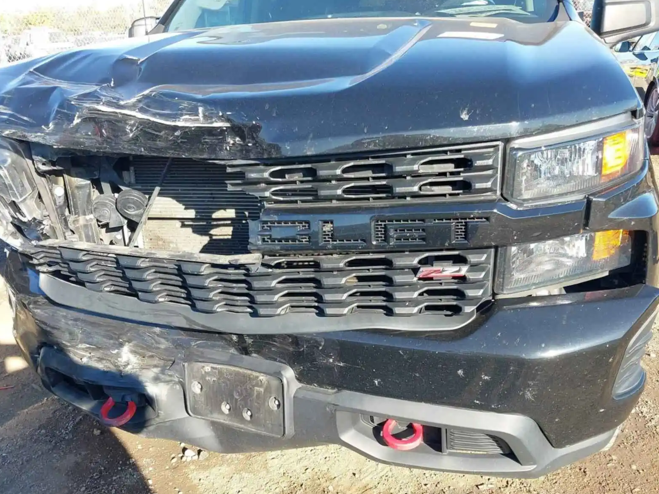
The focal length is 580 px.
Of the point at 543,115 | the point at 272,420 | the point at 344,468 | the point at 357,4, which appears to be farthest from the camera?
the point at 357,4

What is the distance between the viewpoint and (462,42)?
1.83m

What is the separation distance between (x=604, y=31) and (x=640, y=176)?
4.80 ft

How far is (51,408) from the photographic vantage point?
2857mm

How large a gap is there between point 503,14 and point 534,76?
1224 mm

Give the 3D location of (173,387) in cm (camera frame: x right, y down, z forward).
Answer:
(-50, 45, 188)

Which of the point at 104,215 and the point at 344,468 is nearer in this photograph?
the point at 104,215

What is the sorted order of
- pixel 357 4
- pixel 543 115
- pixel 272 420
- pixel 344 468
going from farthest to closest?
pixel 357 4, pixel 344 468, pixel 272 420, pixel 543 115

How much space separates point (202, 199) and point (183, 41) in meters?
0.70

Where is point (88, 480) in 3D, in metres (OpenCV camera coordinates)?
(-0.99, 0.96, 2.39)

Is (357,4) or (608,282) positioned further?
(357,4)

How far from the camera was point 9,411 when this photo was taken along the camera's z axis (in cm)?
287

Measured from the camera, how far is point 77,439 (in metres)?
2.64

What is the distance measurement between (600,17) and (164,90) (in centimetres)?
217

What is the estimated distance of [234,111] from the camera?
5.10 feet

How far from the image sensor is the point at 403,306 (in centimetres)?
159

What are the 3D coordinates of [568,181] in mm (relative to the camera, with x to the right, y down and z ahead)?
(630, -172, 1534)

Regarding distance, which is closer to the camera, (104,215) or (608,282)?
(608,282)

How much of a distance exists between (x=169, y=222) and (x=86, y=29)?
9.61 m

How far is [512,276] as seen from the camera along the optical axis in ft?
5.10

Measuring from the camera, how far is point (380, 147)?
57.9 inches

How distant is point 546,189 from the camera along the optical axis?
152cm

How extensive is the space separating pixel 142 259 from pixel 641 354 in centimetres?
155
